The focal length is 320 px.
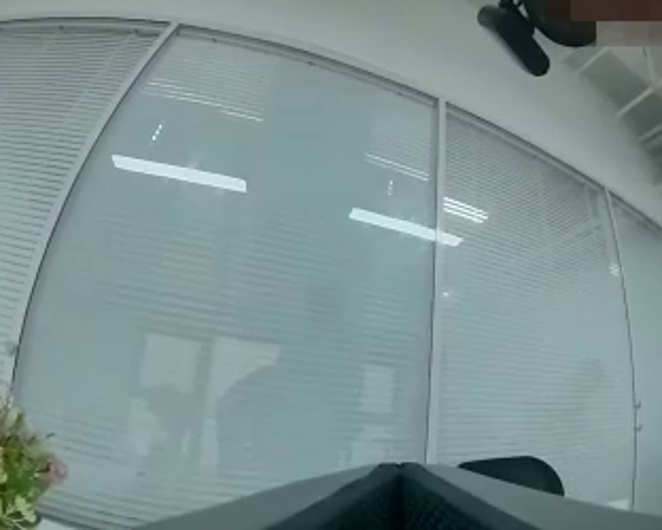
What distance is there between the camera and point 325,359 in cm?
80.2

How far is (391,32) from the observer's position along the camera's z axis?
1.366 metres

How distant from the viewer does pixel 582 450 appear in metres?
0.829

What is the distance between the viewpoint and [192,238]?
0.847 m

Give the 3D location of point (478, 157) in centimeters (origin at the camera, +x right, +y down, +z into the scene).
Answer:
(58.1, -45.6, 120.1)

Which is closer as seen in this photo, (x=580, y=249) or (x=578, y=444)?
(x=578, y=444)

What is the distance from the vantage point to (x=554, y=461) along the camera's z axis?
79.7 cm

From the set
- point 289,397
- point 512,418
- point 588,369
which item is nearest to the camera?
point 289,397

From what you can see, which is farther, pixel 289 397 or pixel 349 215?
pixel 349 215

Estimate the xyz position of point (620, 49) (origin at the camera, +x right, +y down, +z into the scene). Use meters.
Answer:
(1.813, -1.567, 1.434)

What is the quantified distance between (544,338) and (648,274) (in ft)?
3.638

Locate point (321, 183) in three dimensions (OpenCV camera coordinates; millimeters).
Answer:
(-33, -249, 988)

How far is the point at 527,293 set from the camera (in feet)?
3.337

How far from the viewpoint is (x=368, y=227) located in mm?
966

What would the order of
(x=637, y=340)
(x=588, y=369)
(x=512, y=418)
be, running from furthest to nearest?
(x=637, y=340) → (x=588, y=369) → (x=512, y=418)

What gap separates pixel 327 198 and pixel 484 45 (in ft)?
4.902

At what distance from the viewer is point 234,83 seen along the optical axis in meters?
1.064

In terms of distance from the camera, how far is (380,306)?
34.82 inches

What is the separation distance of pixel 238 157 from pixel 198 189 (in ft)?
0.506

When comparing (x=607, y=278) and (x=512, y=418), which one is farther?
(x=607, y=278)

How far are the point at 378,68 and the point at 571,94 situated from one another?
1.512 meters

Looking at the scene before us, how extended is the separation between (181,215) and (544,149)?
1.546m

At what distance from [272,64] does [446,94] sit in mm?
729
